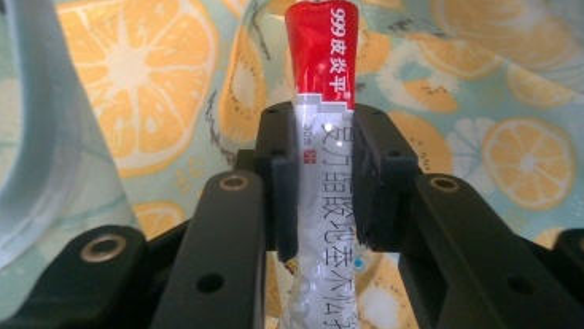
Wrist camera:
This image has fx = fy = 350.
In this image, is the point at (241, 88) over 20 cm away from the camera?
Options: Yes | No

No

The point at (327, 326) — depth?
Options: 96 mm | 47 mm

96 mm

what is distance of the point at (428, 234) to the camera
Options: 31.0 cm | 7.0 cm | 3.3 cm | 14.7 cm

7.0 cm

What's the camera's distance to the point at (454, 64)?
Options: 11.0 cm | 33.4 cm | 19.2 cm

19.2 cm

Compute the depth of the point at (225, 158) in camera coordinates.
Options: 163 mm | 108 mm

163 mm

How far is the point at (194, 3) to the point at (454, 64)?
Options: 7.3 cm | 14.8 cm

14.8 cm

